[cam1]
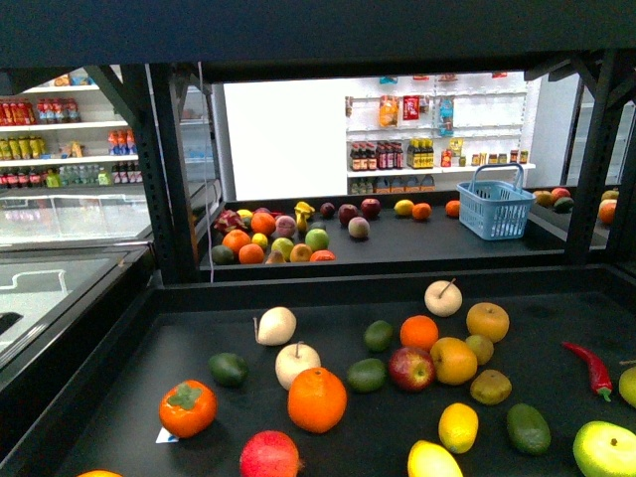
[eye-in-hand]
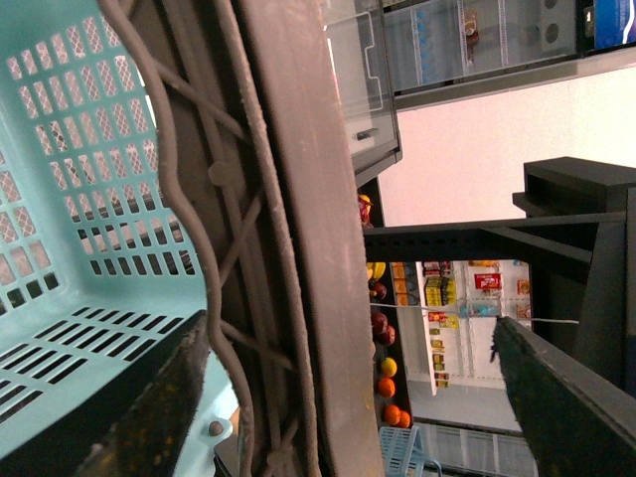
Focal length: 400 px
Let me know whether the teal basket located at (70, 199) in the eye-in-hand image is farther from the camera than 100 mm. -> Yes.
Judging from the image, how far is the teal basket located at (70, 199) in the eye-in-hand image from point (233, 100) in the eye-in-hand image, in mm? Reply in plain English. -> approx 303 mm
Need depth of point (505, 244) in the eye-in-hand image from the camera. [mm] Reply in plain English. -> Maybe 586 mm.
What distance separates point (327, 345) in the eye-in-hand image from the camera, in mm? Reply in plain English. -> Depth: 76 mm.
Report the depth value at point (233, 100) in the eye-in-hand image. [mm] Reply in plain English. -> Its depth is about 68 mm.
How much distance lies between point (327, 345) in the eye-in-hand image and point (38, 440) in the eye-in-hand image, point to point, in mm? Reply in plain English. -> Approximately 48 mm.
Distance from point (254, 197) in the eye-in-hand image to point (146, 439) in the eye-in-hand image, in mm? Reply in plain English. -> About 48 mm, straight-line.
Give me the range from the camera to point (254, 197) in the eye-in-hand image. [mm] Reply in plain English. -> Roughly 71 mm.
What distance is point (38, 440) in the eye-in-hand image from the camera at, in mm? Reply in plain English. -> It's roughly 59 mm from the lens.
